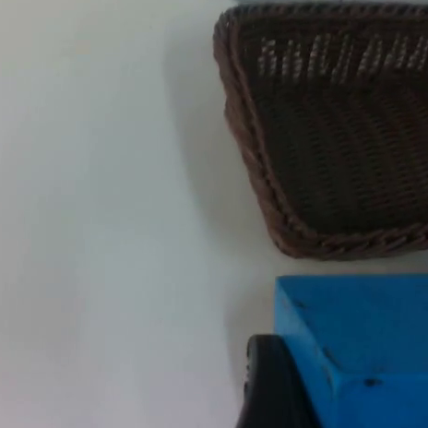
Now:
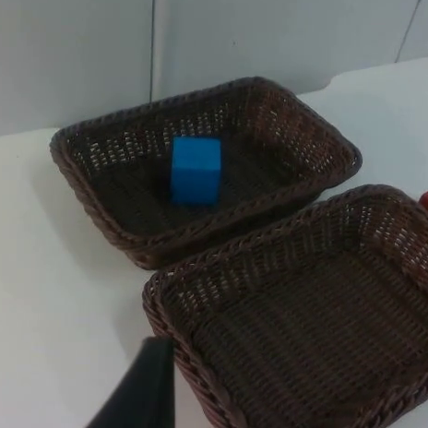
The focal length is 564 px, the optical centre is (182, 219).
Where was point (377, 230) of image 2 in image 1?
out of view
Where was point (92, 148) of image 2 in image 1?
[265, 48]
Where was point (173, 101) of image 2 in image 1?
[399, 11]
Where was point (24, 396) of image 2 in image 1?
[90, 386]
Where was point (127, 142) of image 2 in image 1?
[313, 52]
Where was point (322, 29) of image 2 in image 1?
out of view
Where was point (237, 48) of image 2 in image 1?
out of view
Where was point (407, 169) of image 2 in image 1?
out of view
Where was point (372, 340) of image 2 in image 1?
out of view
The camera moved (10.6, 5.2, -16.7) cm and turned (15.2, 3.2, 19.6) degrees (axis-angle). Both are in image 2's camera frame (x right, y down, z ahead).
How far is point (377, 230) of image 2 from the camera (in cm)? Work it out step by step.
Same point in image 1: out of view, so can't triangulate
Depth ≈ 57.2 cm
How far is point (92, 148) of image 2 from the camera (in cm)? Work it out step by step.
Same point in image 1: (265, 48)
Lens distortion: small
Without the rotation = (265, 48) rotated by (-15.2, -3.2, -19.6) degrees = (196, 189)
Parallax in x = 196 - 92 = 104 px
Pixels from centre = 196 - 182 = 14 px
Depth = (focal length · move right - pixels from centre · move ahead) / parallax = (564 · 10.6 - 14 · (-16.7)) / 104 = (5978.4 - (-233.8)) / 104 = 6212.2 / 104 = 59.7 cm
